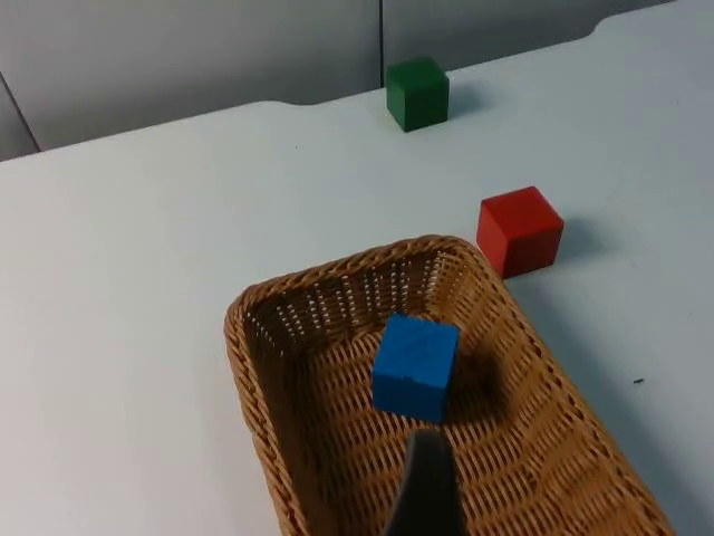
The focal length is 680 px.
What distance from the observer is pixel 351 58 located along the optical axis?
807 millimetres

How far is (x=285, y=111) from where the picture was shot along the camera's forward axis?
75.0 cm

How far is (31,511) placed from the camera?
0.468 meters

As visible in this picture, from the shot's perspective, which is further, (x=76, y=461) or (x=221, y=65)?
(x=221, y=65)

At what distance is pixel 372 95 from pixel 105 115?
298 millimetres

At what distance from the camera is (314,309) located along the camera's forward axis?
51.9 centimetres

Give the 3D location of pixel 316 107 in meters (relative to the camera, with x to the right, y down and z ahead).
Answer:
(-0.049, -0.189, 0.752)

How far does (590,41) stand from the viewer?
2.647 ft

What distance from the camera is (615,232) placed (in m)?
0.607

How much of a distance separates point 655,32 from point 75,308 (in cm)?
70.4

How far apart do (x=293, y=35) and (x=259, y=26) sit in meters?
0.040

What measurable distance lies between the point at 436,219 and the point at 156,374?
0.916ft

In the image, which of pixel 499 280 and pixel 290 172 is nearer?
pixel 499 280

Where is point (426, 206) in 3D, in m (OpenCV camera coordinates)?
(0.062, -0.070, 0.642)

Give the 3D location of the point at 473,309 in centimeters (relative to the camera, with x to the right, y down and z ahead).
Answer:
(8.4, 2.2, 51.1)

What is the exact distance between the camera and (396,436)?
481 millimetres

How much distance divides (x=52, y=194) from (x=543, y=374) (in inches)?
19.83

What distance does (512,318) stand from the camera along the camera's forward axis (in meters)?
0.471

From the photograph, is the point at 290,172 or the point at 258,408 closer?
the point at 258,408

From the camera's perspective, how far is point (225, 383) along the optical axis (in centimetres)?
52.6

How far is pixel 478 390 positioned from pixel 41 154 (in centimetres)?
51.8
